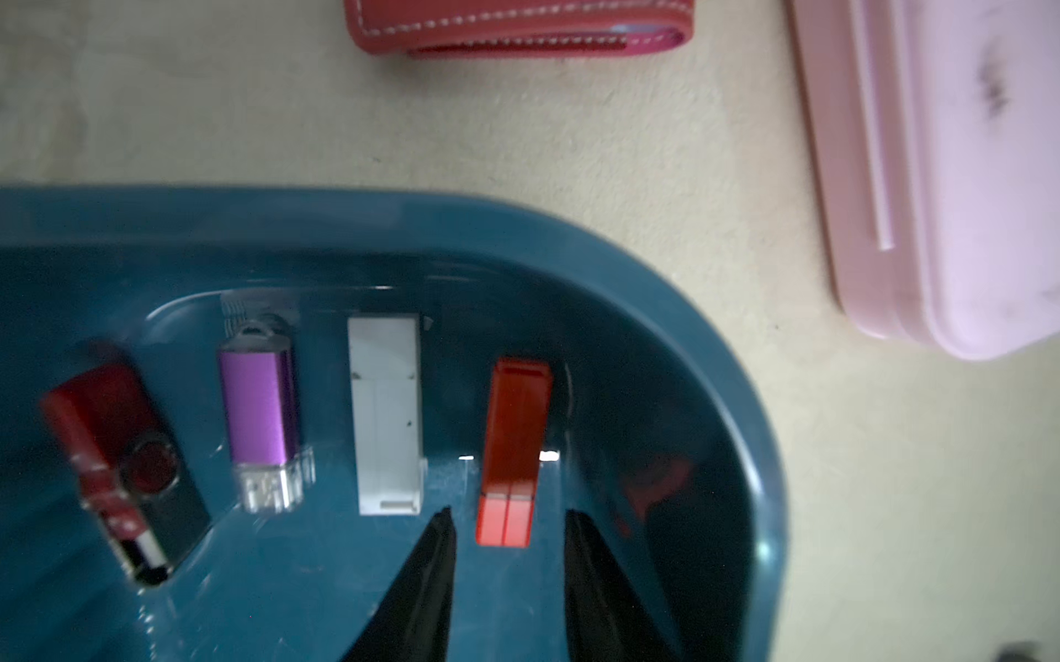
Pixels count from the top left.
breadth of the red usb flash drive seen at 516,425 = 1.5 cm.
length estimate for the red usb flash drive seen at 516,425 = 5.3 cm.
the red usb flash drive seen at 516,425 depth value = 10.1 cm.
